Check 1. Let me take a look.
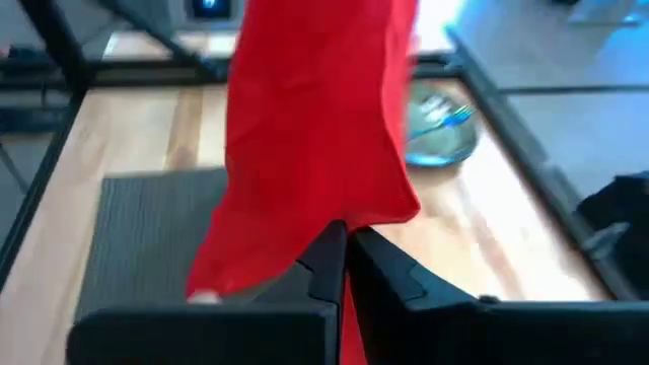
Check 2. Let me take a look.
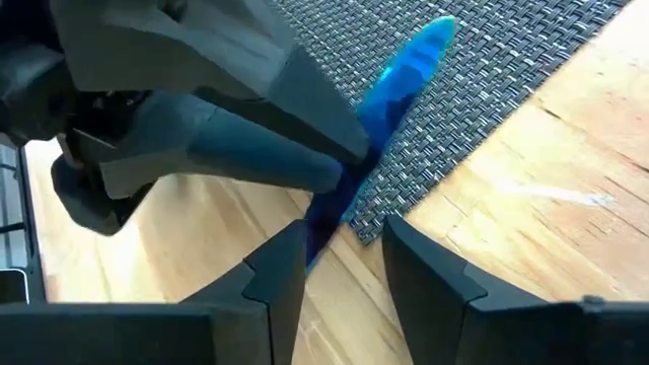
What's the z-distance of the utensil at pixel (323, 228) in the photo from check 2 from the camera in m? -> about 0.122 m
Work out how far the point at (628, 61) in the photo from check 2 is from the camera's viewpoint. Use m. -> about 0.084 m
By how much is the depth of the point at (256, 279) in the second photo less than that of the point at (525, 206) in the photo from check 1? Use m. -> 0.448 m
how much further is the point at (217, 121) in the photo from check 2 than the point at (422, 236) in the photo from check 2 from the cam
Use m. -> about 0.024 m
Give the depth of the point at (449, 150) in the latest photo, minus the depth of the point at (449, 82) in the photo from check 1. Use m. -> -0.599 m
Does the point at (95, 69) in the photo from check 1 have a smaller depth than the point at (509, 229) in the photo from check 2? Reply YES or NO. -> NO
